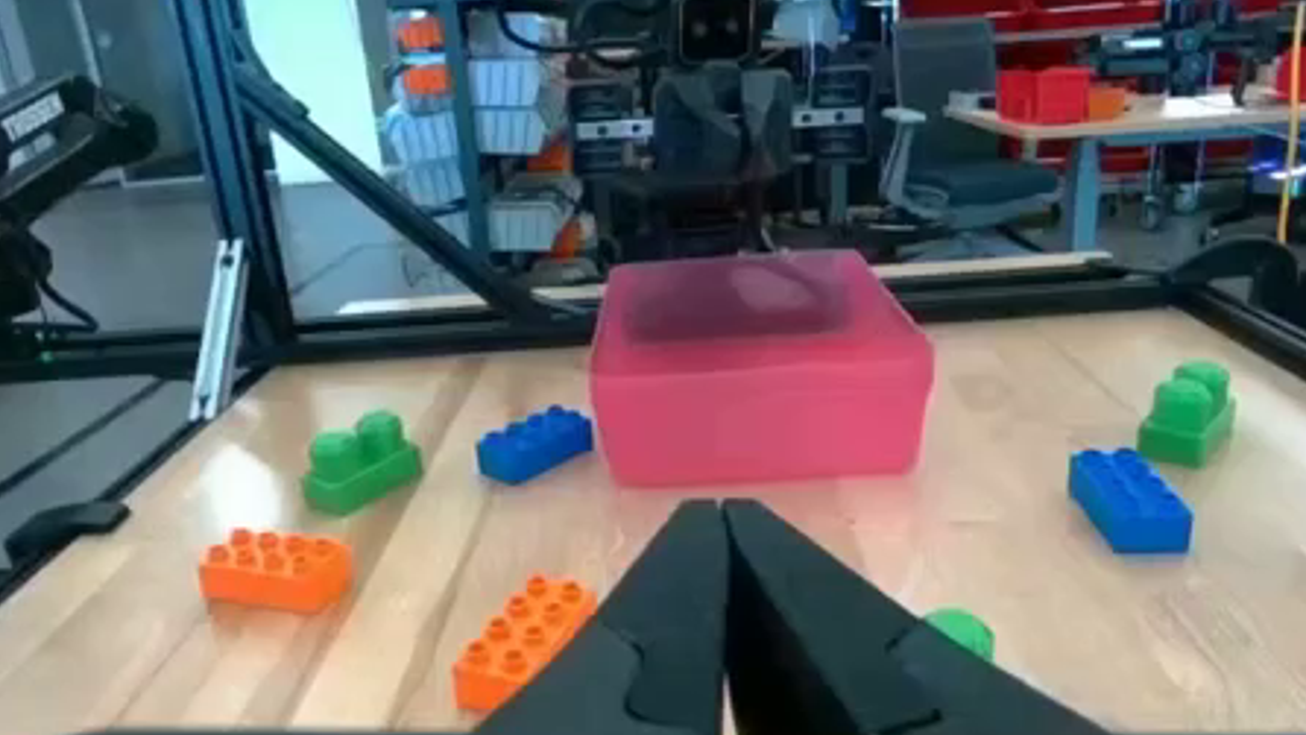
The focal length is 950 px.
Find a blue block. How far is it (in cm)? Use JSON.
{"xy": [1137, 513], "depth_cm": 41.4}
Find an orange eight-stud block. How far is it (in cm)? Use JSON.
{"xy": [508, 657], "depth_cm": 35.2}
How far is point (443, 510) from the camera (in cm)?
51.4
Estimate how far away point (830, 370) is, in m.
0.477
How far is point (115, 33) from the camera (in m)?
4.444
